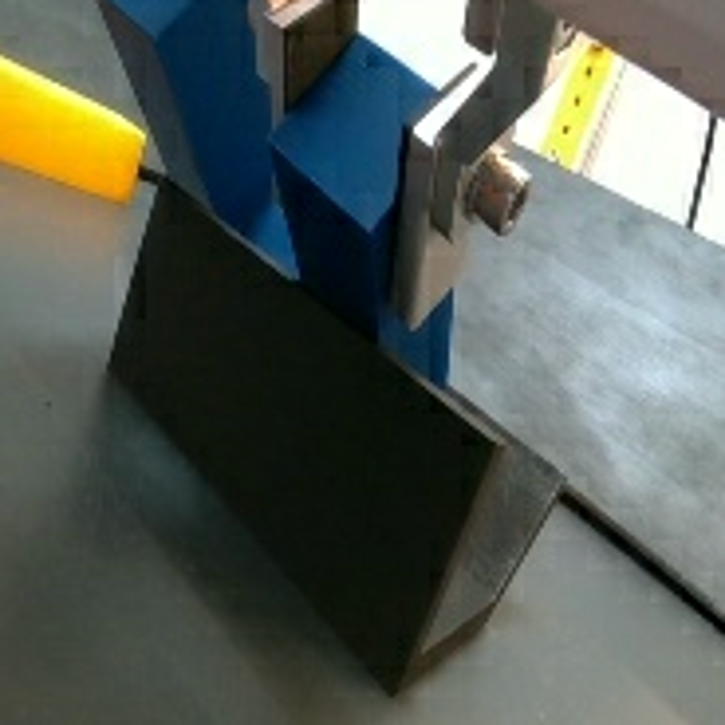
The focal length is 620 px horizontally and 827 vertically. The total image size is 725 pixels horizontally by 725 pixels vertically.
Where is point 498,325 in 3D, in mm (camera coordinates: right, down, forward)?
(88, -18, 408)

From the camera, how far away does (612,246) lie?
0.435 metres

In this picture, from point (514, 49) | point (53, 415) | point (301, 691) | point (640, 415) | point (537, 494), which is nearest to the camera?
point (514, 49)

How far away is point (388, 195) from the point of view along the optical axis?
122 mm

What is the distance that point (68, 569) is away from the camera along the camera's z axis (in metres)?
0.115

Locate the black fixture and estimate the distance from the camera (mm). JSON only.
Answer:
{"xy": [305, 439], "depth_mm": 152}

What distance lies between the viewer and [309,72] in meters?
0.133

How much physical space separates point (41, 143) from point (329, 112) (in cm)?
27.4

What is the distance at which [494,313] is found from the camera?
412mm

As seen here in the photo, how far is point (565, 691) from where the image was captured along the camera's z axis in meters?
0.178

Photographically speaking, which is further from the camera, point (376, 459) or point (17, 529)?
point (376, 459)

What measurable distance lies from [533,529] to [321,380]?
0.274 ft

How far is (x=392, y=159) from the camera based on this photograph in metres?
0.126

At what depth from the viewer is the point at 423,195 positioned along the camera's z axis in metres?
0.114

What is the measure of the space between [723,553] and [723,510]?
20mm

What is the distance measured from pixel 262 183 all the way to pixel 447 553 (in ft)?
0.372

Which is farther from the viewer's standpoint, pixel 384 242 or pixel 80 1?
pixel 80 1

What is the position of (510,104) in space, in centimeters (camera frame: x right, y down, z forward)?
(2.4, -3.2, 10.3)
